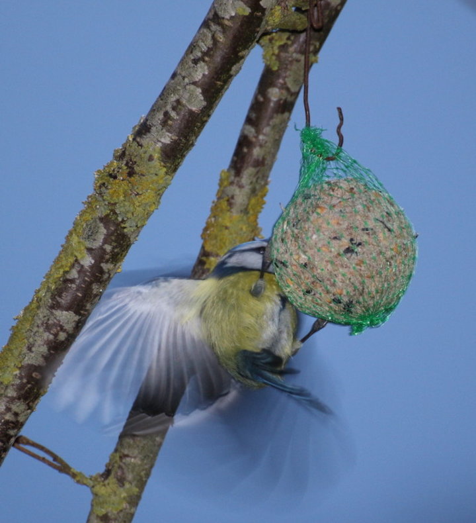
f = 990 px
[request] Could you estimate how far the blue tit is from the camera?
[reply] 47.8 centimetres.
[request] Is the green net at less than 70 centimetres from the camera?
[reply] Yes.
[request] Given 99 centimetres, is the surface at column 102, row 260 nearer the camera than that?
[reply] Yes.
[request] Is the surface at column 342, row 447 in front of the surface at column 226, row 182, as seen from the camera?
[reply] Yes.
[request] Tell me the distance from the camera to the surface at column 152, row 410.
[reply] 48.8 centimetres.
